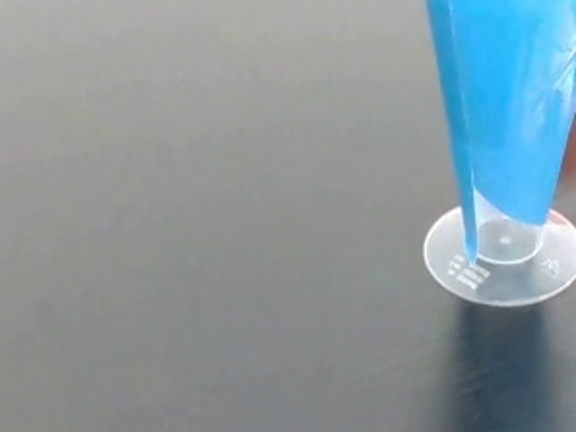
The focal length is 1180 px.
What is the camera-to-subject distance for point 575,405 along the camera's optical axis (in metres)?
0.33

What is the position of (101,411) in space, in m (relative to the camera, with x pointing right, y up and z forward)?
(-0.054, -0.057, 0.347)

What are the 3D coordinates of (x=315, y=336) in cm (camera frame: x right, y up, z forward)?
(0.8, -3.7, 36.4)

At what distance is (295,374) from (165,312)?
5.4cm

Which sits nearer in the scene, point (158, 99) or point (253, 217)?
point (253, 217)

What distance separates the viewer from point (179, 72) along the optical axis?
19.92 inches

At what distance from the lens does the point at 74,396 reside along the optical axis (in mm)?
354

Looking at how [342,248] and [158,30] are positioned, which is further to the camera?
[158,30]

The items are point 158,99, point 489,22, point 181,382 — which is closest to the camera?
point 489,22

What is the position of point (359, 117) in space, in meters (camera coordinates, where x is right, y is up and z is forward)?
(0.028, 0.039, 0.464)

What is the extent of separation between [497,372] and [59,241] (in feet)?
0.54

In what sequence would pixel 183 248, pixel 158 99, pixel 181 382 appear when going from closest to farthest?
pixel 181 382, pixel 183 248, pixel 158 99

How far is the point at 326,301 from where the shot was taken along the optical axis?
1.236 feet

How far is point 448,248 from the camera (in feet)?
1.27

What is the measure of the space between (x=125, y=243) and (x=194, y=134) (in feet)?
0.23

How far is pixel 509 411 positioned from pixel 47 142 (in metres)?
0.23

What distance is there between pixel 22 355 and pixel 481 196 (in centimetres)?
15.0

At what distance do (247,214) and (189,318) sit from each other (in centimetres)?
5.7

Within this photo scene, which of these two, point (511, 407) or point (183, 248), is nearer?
point (511, 407)

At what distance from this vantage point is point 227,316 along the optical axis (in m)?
0.38

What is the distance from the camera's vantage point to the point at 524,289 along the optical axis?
36.9 centimetres

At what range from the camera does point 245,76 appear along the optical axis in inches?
19.60

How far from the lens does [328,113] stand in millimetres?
468
